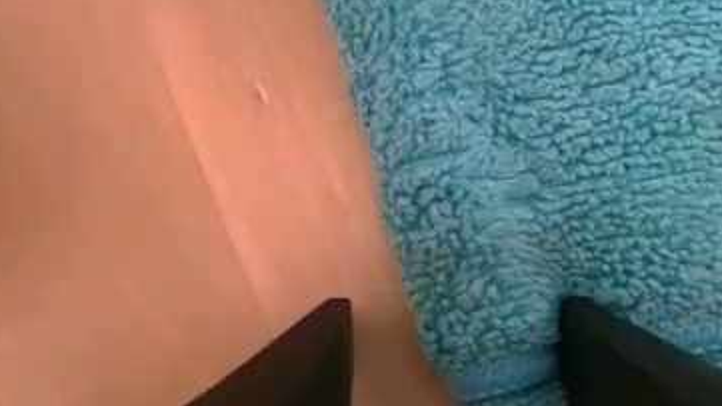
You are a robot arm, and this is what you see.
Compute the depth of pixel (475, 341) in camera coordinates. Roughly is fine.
4 inches
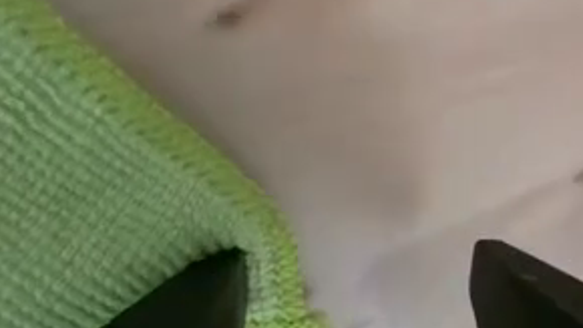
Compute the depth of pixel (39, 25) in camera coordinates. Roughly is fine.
3 inches
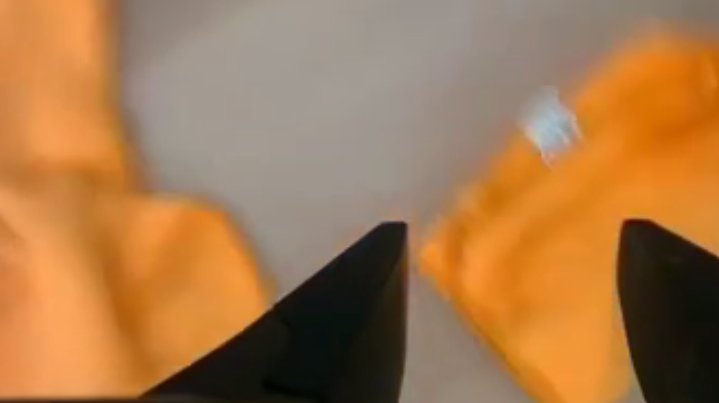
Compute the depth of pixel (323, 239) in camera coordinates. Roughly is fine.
12 inches
